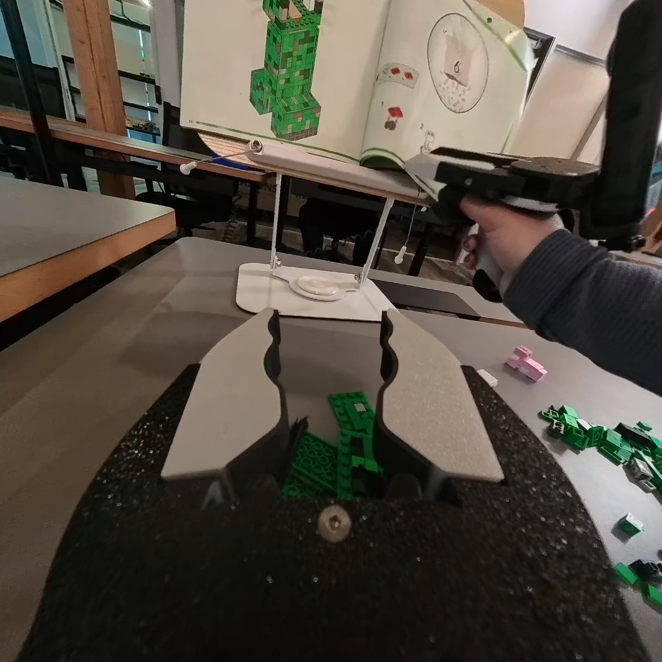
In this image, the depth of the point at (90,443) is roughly 0.16 metres.
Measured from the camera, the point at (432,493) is 0.07 metres away.
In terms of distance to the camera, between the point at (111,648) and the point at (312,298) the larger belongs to the point at (312,298).
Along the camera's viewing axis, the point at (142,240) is 0.38 metres out.
